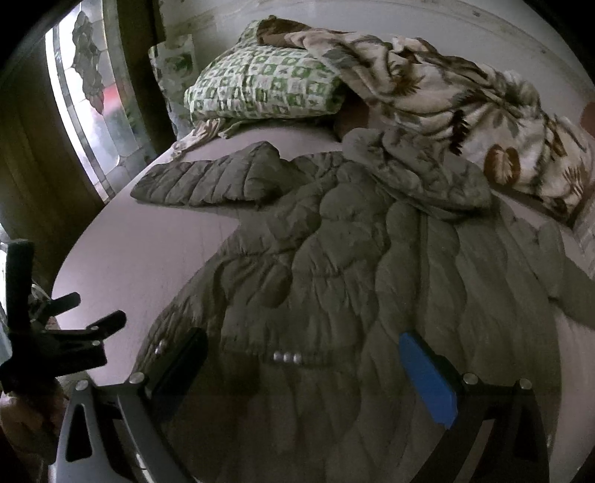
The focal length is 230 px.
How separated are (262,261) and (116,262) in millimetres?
305

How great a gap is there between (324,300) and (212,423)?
169 mm

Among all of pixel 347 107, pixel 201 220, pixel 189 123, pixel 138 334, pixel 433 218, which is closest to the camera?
pixel 138 334

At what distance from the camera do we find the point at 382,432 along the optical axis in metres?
0.15

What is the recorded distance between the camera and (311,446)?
14.6cm

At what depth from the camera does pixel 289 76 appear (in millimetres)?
411

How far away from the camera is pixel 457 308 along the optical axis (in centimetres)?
22.0

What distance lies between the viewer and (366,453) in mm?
137

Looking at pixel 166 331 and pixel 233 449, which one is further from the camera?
pixel 166 331

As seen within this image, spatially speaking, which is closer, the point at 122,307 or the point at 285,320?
the point at 285,320

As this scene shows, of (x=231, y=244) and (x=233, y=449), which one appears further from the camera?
(x=231, y=244)

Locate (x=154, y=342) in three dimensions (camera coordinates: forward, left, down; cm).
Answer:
(19.4, 15.5, 8.6)

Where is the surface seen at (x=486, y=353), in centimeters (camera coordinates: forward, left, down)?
(17.7, -20.7, 10.4)

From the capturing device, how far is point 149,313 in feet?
0.86

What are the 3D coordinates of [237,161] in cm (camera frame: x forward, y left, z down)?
(37.1, 11.3, -17.8)

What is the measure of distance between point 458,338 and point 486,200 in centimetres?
25.3

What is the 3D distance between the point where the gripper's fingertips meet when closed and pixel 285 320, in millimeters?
98

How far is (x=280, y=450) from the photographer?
0.15m

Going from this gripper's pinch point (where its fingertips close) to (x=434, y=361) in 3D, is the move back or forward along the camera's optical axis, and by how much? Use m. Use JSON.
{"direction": "back", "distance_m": 0.052}

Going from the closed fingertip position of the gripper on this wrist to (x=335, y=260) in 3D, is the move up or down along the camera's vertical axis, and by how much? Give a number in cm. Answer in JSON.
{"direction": "up", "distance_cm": 3.7}

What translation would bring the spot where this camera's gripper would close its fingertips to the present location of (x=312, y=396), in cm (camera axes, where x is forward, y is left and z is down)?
(4.6, -0.8, 8.2)

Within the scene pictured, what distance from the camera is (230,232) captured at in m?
0.35

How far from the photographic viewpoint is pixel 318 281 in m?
0.25

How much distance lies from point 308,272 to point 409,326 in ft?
0.41

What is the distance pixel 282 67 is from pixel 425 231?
0.50 m

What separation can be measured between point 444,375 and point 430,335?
0.528 ft

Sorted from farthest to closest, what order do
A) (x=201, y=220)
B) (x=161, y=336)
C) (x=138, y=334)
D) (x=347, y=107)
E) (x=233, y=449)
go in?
(x=347, y=107)
(x=201, y=220)
(x=138, y=334)
(x=161, y=336)
(x=233, y=449)
